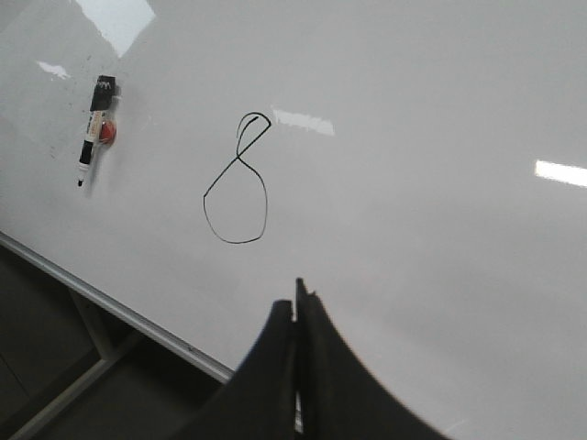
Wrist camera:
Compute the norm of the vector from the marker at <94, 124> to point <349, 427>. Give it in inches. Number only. 22.1
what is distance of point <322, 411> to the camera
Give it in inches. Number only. 2.7
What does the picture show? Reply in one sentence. A glossy white surface holds a thin dark loop, a pen-like item and a small red object, with a dark pointed shape in the foreground.
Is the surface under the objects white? Yes, it's white.
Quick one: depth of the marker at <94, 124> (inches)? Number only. 21.7
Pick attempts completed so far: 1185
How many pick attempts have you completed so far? 1185 pick attempts
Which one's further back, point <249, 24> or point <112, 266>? point <112, 266>
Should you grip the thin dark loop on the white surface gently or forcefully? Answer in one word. Gently
